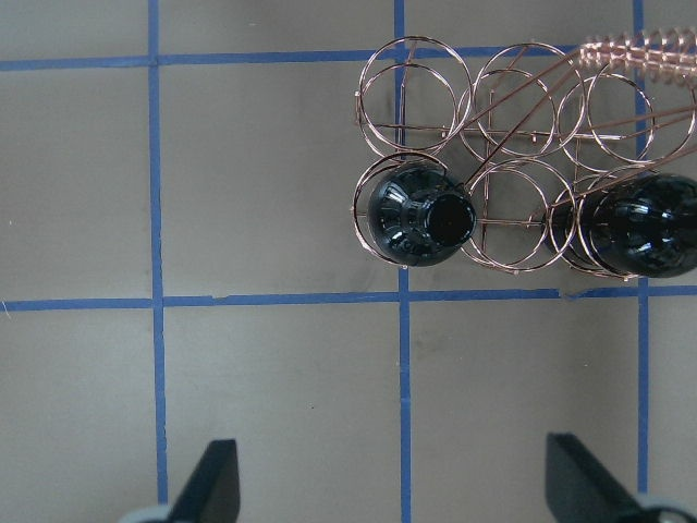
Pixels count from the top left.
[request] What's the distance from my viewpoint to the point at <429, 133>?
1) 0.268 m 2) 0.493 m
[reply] 2
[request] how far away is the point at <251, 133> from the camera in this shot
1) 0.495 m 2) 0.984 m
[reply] 1
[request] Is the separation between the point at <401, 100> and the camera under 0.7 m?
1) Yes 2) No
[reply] 1
